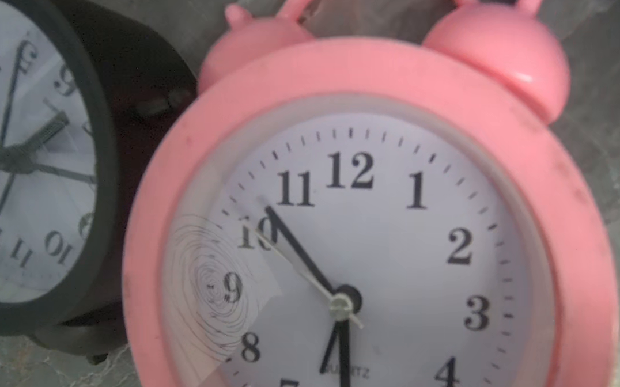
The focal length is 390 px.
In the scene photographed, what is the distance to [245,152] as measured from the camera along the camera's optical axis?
88 millimetres

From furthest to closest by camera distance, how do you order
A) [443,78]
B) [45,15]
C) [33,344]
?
[33,344]
[45,15]
[443,78]

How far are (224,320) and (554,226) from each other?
0.240 feet

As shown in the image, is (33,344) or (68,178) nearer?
(68,178)

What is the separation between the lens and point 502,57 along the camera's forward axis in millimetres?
75

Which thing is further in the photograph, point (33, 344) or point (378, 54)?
point (33, 344)

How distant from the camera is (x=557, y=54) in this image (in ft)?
0.250

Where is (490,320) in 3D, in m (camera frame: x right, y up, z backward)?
(0.037, -0.024, -0.074)

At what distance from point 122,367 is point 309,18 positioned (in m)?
0.132

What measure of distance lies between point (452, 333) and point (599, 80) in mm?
72

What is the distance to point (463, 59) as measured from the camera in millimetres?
77

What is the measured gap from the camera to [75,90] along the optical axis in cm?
10.0

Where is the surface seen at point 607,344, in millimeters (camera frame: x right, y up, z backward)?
(53, -25, -62)

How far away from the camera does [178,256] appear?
3.61 inches

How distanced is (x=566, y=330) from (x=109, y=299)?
11.0cm

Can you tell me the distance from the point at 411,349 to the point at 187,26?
11.1cm

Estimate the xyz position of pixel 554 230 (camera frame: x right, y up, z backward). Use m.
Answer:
(0.044, -0.006, -0.065)

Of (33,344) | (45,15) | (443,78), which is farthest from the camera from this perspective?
(33,344)

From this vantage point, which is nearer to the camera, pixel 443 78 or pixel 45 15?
pixel 443 78

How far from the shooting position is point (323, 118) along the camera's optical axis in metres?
0.084

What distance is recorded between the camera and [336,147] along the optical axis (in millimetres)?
83

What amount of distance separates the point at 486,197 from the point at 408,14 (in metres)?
0.058

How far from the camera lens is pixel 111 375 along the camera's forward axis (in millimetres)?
149
